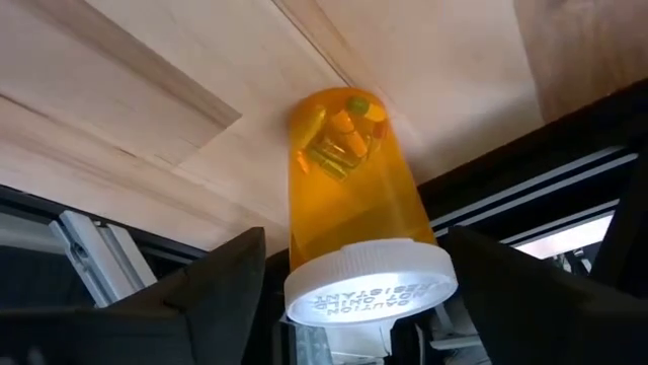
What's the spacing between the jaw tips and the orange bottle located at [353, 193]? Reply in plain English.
The Euclidean distance from the gripper fingertips to the orange bottle located at [353, 193] is 25 millimeters.
